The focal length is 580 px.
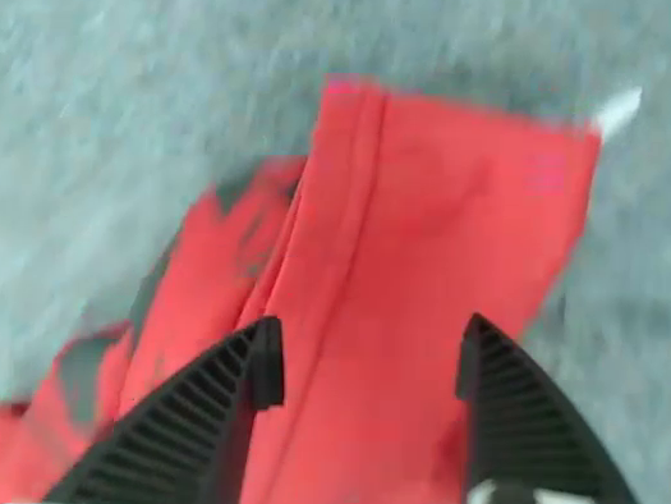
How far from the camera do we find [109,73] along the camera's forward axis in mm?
207

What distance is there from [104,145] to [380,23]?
0.107m

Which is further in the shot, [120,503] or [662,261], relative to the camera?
[662,261]

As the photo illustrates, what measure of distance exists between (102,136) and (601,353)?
0.186 meters

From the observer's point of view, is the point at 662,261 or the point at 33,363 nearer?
the point at 662,261

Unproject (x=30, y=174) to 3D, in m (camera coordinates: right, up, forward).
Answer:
(-0.113, 0.029, 0.209)

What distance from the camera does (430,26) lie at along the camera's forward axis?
0.640 ft

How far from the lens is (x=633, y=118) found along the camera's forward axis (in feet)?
0.617

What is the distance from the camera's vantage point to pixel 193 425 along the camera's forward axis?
96 mm

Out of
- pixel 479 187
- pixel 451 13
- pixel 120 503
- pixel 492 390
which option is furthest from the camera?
pixel 451 13

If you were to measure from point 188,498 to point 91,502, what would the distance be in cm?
1.3

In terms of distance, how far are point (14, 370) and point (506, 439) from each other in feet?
0.609

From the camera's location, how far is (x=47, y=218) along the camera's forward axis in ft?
0.684

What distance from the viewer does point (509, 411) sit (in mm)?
99

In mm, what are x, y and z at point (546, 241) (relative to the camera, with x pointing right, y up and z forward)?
(63, 3, 174)

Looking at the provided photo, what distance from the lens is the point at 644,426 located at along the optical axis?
18.6cm

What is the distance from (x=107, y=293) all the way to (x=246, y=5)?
0.373 feet

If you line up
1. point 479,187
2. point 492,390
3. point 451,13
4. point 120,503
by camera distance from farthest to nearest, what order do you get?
point 451,13, point 479,187, point 492,390, point 120,503

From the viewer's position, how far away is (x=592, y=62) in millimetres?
190

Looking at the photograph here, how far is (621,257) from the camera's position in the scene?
0.188m

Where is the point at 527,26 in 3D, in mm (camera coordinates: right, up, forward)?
(63, 74, 192)

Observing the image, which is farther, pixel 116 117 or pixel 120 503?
pixel 116 117
